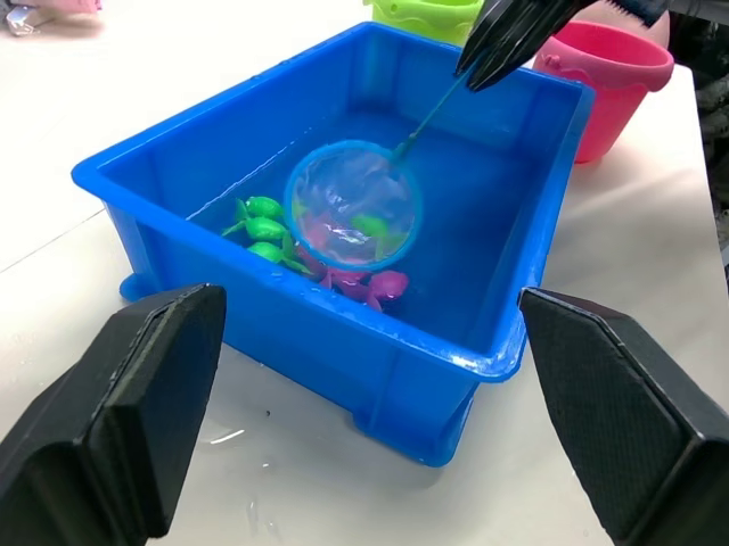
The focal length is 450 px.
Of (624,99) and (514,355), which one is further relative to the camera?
(624,99)

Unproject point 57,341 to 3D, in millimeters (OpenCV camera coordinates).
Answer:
(-150, 35, 223)

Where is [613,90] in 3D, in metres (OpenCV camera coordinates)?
(0.206, -0.146, 0.350)

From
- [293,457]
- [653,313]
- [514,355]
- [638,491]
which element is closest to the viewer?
[638,491]

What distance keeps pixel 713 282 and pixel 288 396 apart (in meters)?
0.311

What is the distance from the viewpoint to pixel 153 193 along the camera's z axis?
0.221 m

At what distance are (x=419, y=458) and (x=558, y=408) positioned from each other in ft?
0.387

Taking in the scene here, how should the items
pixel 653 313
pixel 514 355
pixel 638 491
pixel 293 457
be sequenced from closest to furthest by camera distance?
pixel 638 491
pixel 514 355
pixel 293 457
pixel 653 313

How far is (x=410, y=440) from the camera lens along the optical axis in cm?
19.0

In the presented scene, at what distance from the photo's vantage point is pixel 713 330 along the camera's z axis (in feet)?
0.918

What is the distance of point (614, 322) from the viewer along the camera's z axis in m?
0.073

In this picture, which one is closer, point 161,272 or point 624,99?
point 161,272

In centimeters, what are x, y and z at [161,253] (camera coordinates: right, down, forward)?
(-8.4, -0.8, 19.2)

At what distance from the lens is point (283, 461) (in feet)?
0.641

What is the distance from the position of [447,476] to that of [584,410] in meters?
0.139

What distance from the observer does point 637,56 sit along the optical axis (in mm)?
413

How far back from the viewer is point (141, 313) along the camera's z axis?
7.4cm

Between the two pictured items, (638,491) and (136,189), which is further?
(136,189)

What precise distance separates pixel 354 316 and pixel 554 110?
286 millimetres

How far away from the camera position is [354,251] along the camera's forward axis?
0.222m

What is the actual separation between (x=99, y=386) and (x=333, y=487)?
5.99 inches

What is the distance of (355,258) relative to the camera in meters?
0.220

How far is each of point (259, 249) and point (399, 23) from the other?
28.3 cm
